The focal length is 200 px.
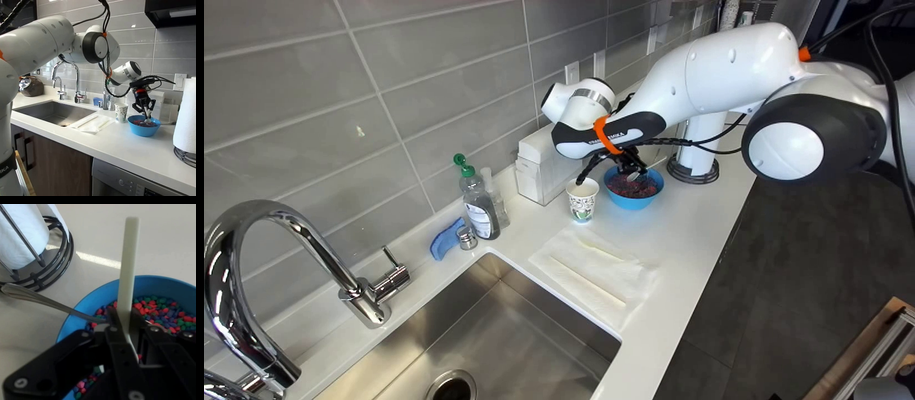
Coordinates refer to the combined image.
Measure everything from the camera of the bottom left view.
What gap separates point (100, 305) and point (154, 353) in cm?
14.4

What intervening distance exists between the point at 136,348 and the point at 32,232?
0.197 meters

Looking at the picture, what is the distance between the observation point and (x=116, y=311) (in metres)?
0.158

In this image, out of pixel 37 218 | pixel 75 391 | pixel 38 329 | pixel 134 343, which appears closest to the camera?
pixel 75 391

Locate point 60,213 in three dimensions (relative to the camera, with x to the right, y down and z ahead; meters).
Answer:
(-0.071, -0.171, 0.382)

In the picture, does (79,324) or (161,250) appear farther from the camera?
(161,250)

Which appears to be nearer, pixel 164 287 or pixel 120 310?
pixel 120 310

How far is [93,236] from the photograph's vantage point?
343mm

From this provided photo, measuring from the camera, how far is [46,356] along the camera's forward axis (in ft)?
0.324

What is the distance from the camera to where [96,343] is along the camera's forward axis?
0.121 metres

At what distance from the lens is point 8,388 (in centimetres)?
7.6

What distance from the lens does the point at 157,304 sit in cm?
24.9

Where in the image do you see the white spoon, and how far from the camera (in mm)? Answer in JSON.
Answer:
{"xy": [127, 261], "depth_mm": 152}

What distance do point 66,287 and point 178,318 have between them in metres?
0.165

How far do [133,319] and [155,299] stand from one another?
0.107 m

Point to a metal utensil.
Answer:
[38,297]

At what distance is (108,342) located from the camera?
0.109 metres

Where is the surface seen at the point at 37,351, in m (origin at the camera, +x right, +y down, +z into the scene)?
(-0.085, 0.069, 0.274)

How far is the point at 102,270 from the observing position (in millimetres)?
311
